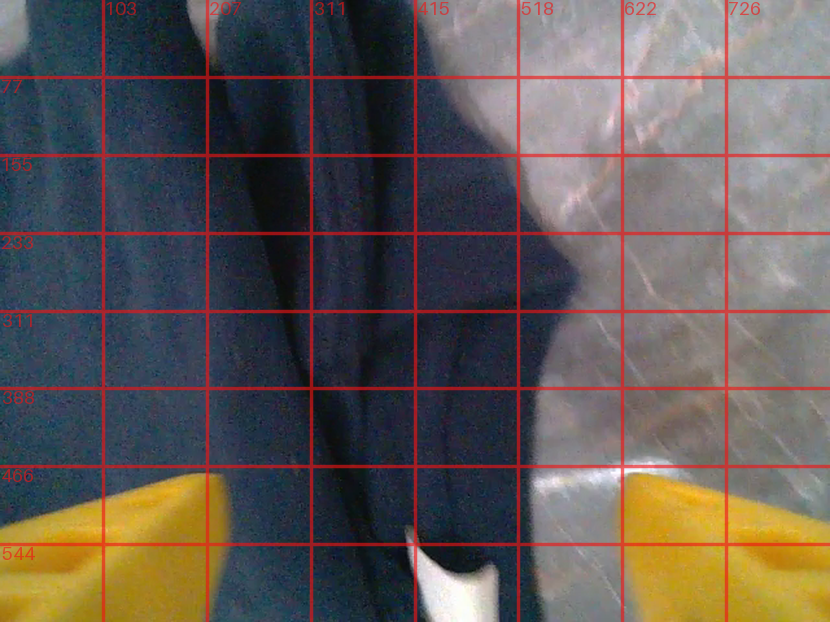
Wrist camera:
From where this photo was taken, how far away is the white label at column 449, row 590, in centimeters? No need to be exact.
about 12 centimetres
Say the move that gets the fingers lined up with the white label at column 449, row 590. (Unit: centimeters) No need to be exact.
1 centimetre to the right / 4 centimetres down
